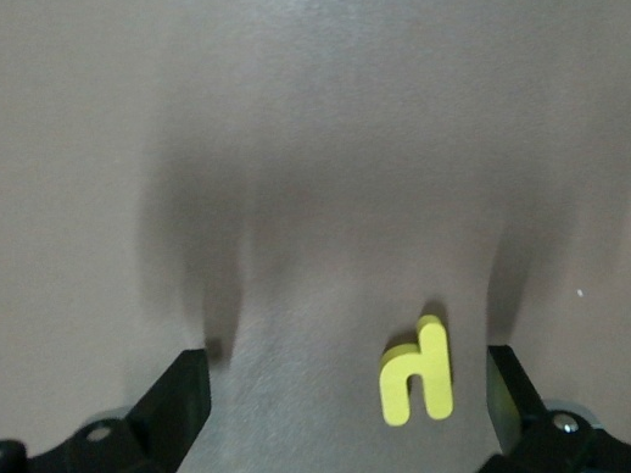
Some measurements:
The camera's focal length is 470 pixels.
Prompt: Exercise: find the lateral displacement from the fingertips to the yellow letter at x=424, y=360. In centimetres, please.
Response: right by 2.5 centimetres

